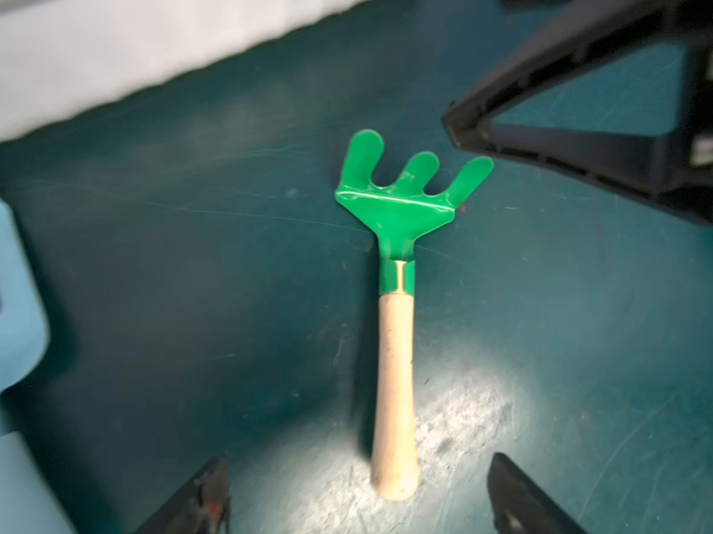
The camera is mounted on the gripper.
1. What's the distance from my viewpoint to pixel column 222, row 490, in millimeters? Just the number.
83
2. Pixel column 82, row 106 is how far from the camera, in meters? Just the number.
0.138
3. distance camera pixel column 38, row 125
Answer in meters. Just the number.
0.136
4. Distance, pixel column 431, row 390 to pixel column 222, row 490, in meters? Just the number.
0.112
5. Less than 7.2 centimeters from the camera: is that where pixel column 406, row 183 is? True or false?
false
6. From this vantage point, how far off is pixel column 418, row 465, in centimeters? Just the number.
15.4
